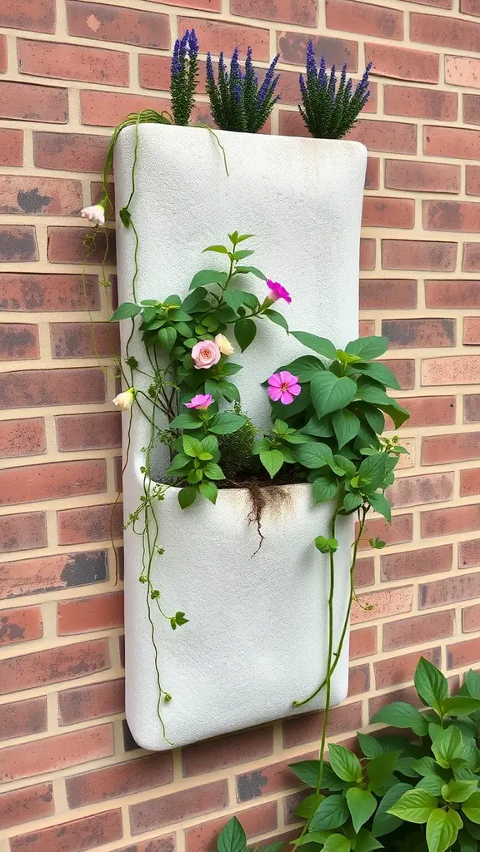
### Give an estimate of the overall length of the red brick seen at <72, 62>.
0.19 m

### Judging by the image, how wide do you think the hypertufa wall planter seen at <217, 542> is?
0.42 m

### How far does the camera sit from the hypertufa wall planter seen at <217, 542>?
1.74 m

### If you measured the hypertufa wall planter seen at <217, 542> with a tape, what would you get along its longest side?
1.05 m

